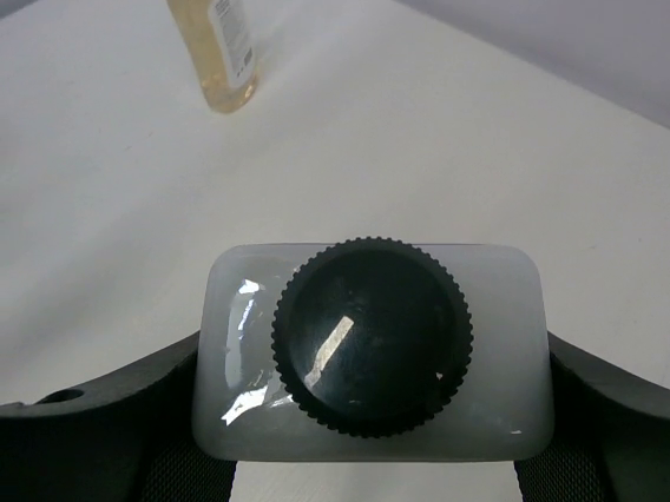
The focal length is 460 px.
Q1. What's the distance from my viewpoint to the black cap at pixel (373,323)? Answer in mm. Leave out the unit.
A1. 84

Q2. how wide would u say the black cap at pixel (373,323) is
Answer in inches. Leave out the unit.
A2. 1.4

